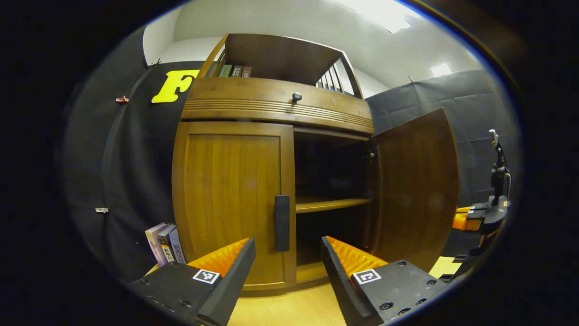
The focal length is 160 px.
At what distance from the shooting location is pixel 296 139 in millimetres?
462

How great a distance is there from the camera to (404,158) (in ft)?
1.110

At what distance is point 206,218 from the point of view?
0.274 metres

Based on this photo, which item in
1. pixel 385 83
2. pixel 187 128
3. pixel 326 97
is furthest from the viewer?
pixel 385 83

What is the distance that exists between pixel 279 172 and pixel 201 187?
0.591 ft

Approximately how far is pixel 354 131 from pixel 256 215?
0.380 metres

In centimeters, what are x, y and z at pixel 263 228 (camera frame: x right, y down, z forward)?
(-5.9, 16.7, 31.2)

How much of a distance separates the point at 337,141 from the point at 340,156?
13.0 cm

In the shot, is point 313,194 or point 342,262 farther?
point 313,194

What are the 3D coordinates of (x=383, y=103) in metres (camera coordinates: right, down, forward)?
(0.865, -0.627, 1.118)

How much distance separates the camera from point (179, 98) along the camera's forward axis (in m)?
0.628

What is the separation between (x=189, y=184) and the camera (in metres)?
0.271

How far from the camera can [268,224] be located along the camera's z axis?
316mm

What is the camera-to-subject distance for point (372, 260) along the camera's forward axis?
3.14 inches

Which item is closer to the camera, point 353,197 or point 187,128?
point 187,128

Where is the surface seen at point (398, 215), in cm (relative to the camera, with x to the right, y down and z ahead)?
(31.3, 16.9, 33.0)

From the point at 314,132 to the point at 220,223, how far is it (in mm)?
344

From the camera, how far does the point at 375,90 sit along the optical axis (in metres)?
1.988

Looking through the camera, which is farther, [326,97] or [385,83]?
[385,83]

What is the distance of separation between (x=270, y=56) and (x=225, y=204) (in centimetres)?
81.5

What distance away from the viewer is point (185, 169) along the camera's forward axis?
271mm

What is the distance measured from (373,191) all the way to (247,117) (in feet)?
1.454

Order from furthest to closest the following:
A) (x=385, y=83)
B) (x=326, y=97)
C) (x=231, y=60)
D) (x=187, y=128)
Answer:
(x=385, y=83)
(x=231, y=60)
(x=326, y=97)
(x=187, y=128)
